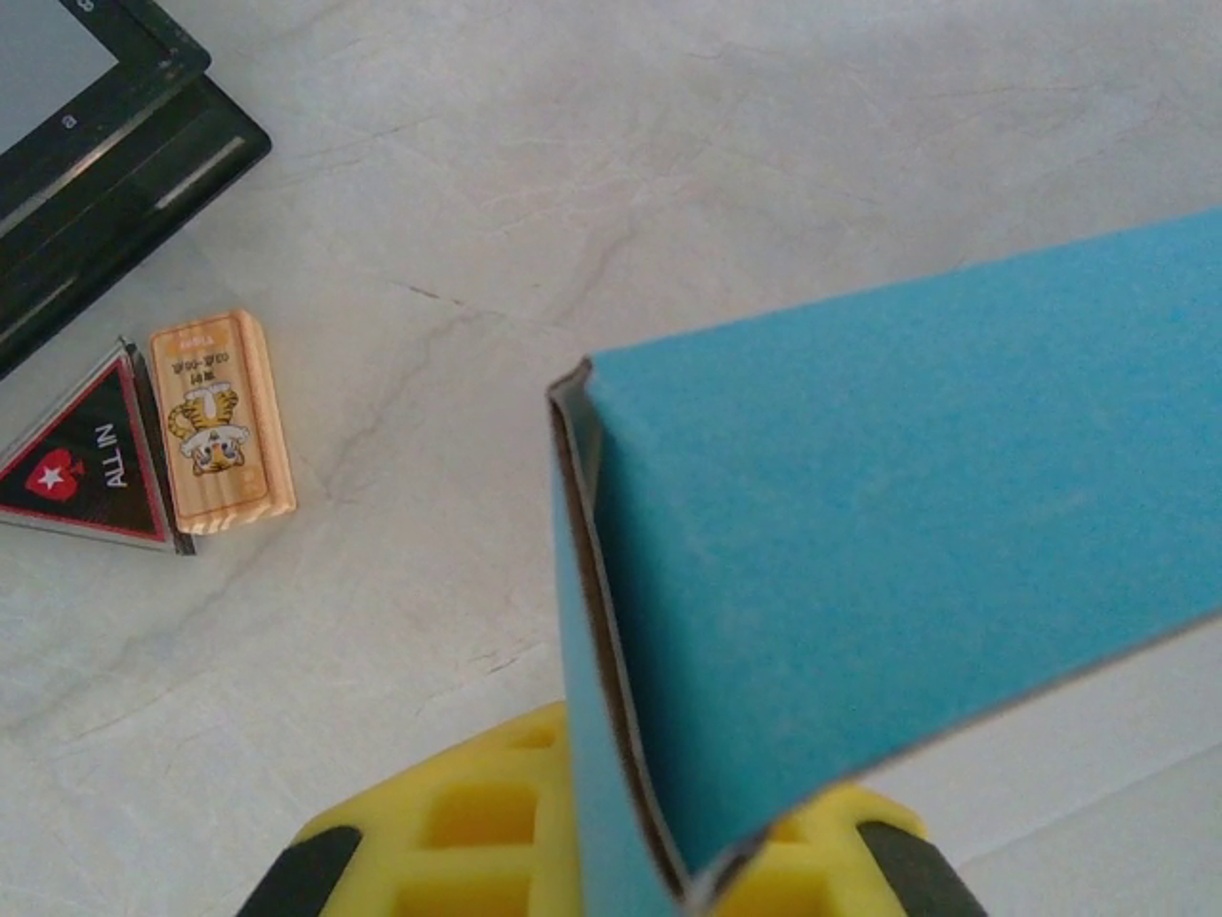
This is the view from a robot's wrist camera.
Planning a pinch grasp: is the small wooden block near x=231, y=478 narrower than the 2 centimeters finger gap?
no
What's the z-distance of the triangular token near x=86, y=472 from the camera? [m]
0.215
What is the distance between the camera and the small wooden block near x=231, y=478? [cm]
20.8
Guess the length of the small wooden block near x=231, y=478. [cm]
6.0
